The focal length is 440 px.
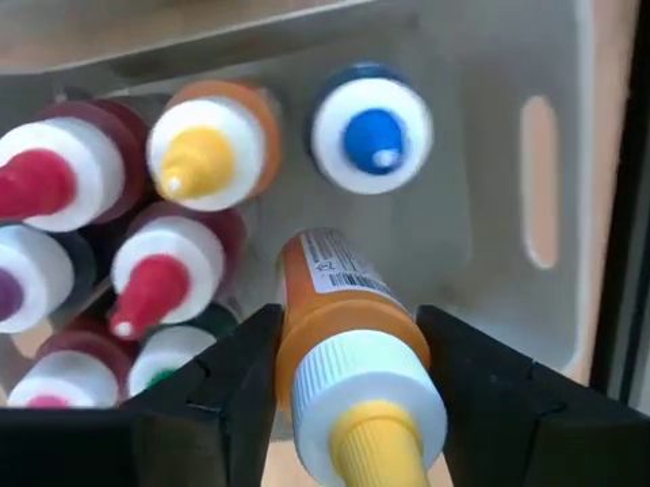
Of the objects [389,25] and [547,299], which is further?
[389,25]

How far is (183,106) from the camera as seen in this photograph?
0.105 meters

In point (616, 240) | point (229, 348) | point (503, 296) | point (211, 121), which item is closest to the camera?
point (229, 348)

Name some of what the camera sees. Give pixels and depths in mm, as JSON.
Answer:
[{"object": "orange bottle", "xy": [336, 325], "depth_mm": 87}, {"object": "crowded white tub", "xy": [481, 161], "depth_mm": 208}]

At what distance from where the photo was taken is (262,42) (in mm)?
181

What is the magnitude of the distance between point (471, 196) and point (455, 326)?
0.133 metres

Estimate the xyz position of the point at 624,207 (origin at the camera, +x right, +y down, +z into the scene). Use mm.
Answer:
(150, -18, 224)

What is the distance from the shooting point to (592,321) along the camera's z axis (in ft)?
0.799

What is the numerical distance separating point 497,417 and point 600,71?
0.196 meters

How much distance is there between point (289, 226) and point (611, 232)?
0.165 m

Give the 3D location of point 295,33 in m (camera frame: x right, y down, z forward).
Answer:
(-0.012, -0.087, 0.181)

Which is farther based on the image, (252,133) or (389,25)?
(389,25)

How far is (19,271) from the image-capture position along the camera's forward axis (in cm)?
11.1

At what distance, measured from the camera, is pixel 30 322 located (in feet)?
0.371

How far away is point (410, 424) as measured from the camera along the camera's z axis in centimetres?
7.2

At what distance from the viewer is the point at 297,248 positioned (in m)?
0.138

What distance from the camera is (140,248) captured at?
0.364 feet

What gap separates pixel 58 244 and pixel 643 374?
29.5cm
